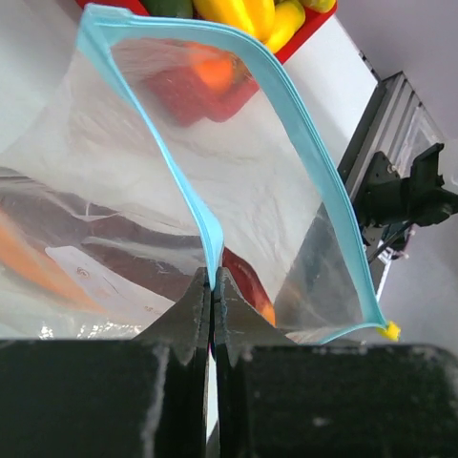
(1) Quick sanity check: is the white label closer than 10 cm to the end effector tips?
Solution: no
